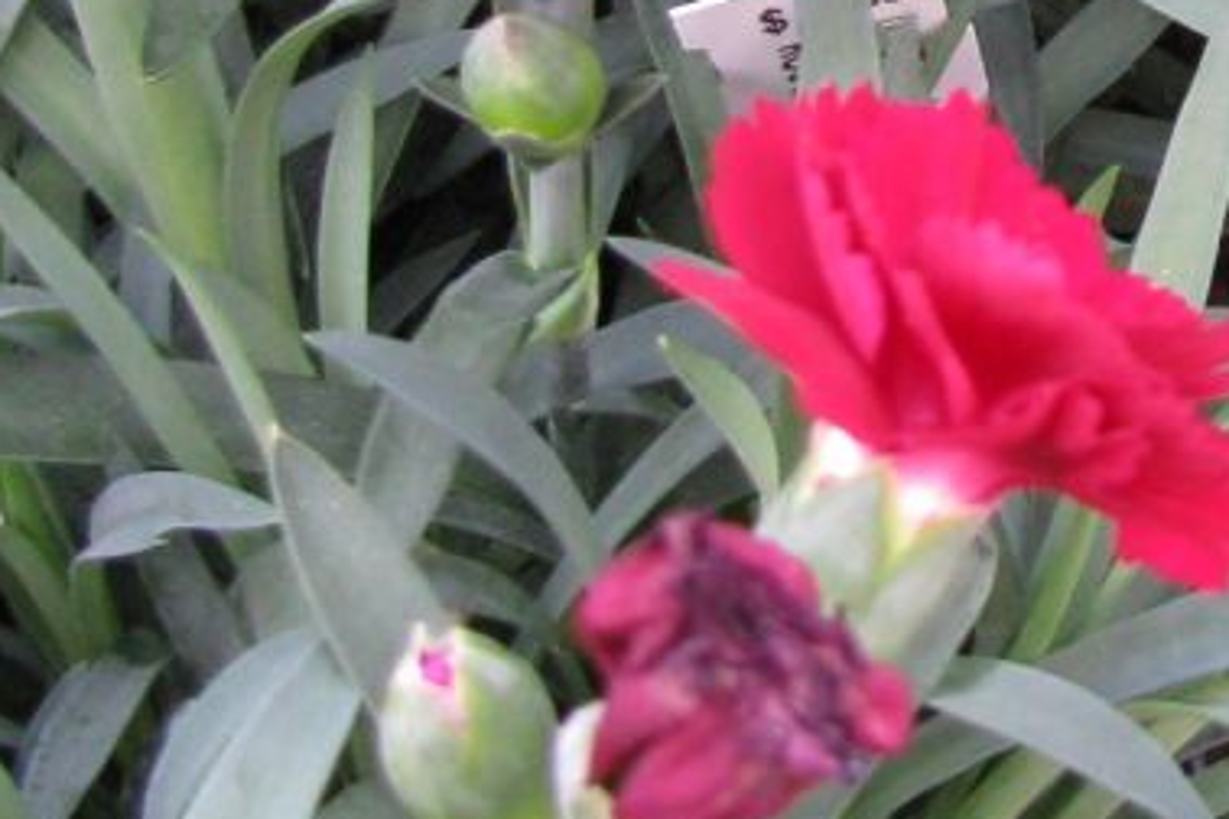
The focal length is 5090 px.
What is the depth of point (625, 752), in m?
0.272
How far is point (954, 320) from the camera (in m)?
0.277
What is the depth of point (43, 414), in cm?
35.9
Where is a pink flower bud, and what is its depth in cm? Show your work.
Pixel: (726, 684)
Edge pixels: (612, 563), (820, 784)
Size in the image = sqrt((820 - 612)^2 + (784 - 563)^2) = 303 px
True size ≈ 1.6 cm
Depth = focal length * true size / size in the image = 5090 * 1.6 / 303 = 26.9 cm
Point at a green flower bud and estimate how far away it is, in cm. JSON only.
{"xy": [473, 755], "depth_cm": 28.2}
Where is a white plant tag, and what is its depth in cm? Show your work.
Pixel: (778, 47)
Edge pixels: (674, 37), (944, 11)
Size in the image = sqrt((944 - 674)^2 + (37 - 11)^2) = 271 px
True size ≈ 2.0 cm
Depth = focal length * true size / size in the image = 5090 * 2.0 / 271 = 37.6 cm
